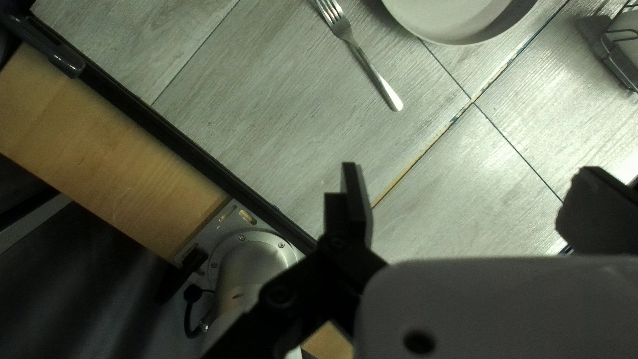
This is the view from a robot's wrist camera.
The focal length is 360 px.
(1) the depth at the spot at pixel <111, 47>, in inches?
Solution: approx. 16 inches
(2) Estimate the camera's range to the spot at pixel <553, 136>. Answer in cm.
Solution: approx. 53 centimetres
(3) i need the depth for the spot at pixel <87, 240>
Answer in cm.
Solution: approx. 73 centimetres
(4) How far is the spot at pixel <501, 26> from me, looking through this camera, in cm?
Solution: approx. 46 centimetres
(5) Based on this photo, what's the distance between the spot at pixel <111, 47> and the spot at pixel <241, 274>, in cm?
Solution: approx. 30 centimetres
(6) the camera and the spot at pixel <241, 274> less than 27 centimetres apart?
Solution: no
